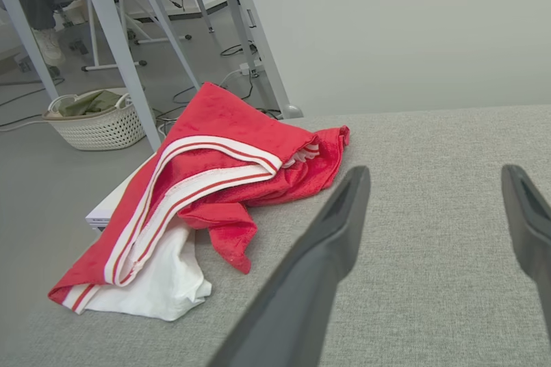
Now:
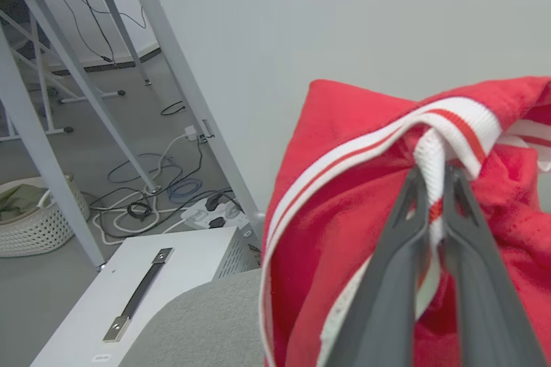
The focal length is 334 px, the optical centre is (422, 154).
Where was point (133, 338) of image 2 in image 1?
hidden
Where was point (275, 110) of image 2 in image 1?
[303, 2]
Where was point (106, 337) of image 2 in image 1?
hidden
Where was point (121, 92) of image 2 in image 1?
[188, 37]
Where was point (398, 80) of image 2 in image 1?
out of view
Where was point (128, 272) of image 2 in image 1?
hidden
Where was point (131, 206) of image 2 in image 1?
hidden
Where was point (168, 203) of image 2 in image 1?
hidden
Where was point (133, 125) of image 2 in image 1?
[196, 62]
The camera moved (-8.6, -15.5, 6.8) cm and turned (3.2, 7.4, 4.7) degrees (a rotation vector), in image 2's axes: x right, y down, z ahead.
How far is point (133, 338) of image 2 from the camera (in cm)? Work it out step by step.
Same point in image 1: hidden, so can't triangulate
Estimated depth ≈ 54.0 cm
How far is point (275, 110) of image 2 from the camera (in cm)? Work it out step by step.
Same point in image 1: (303, 2)
Lens distortion: small
Without the rotation = (303, 2) rotated by (-3.2, -7.4, -4.7) degrees = (243, 28)
Disparity in y = 28 − 110 = -82 px
Pixels from centre = 28 − 154 = -126 px
Depth = (focal length × move down − pixels from centre × move ahead) ÷ disparity = (334 × (-15.5) − (-126) × 6.8) ÷ (-82) = (-5177 − (-856.8)) ÷ (-82) = -4320.2 ÷ (-82) = 52.7 cm
